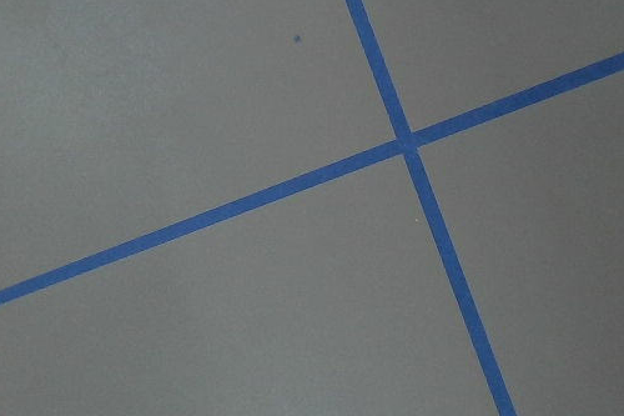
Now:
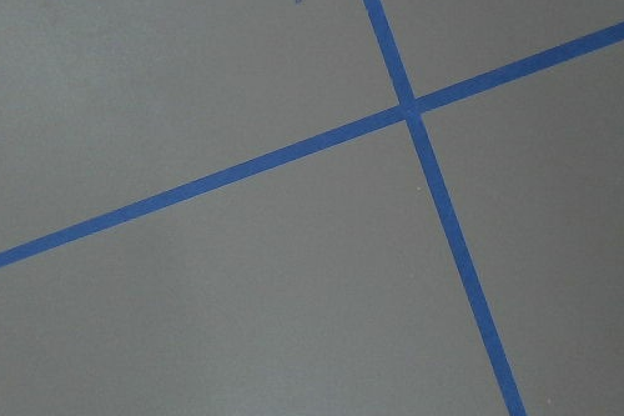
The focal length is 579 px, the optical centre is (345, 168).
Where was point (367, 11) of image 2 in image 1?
[364, 49]
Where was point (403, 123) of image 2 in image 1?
[400, 156]
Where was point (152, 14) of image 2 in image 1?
[157, 54]
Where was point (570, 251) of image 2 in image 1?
[565, 279]
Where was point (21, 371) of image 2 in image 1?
[34, 400]
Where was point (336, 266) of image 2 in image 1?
[338, 295]
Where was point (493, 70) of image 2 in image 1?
[486, 105]
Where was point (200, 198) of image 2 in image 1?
[205, 230]
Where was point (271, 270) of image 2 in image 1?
[275, 300]
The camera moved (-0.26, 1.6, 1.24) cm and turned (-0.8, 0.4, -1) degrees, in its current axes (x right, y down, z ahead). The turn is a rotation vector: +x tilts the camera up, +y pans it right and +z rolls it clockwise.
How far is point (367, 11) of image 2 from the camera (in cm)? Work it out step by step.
Same point in image 1: (364, 49)
Lens distortion: small
With the camera's turn undone = (364, 49) rotated by (0.8, -0.4, 1) degrees = (362, 41)
Parallax in y = 41 - 11 = 30 px
Pixels from centre = 41 - 168 = -127 px
Depth = (focal length * move down - pixels from centre * move ahead) / parallax = (579 * 1.6 - (-127) * 1.24) / 30 = (926.4 - (-157.48)) / 30 = 1083.88 / 30 = 36.1 cm
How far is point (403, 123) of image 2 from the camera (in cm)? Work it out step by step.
Same point in image 1: (400, 156)
Lens distortion: small
With the camera's turn undone = (400, 156) rotated by (0.8, -0.4, 1) degrees = (396, 149)
Parallax in y = 149 - 123 = 26 px
Pixels from centre = 149 - 168 = -19 px
Depth = (focal length * move down - pixels from centre * move ahead) / parallax = (579 * 1.6 - (-19) * 1.24) / 26 = (926.4 - (-23.56)) / 26 = 949.96 / 26 = 36.5 cm
